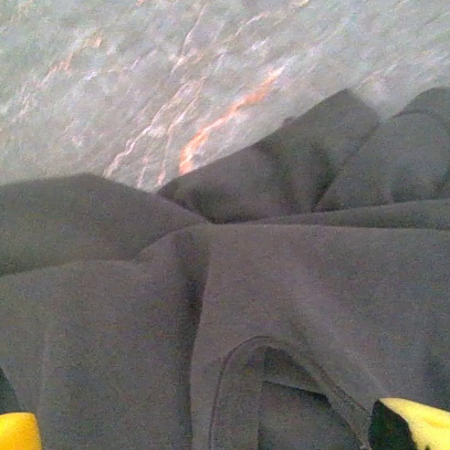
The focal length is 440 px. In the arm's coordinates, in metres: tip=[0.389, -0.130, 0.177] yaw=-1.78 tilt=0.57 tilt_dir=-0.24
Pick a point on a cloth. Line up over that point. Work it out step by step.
Cloth: at (200, 336)
Where the gripper would land: (201, 362)
Gap right in the image ~ -0.001 m
Gap up in the image ~ 0.012 m
Image right, in the arm's axes = (cos(yaw), sin(yaw)) = (cos(-1.78), sin(-1.78)) = (-0.208, -0.978)
Image up, in the arm's axes = (-sin(yaw), cos(yaw)) = (0.978, -0.208)
Move = gap right * image right + gap up * image up = -0.001 * (-0.208, -0.978) + 0.012 * (0.978, -0.208) = (0.012, -0.002) m
New position = tip + move = (0.389, -0.130) + (0.012, -0.002) = (0.401, -0.132) m
Distance to move = sqrt(0.012**2 + (-0.002)**2) = 0.012 m
Already lined up (within 0.02 m)? 0.012 < 0.02, so yes
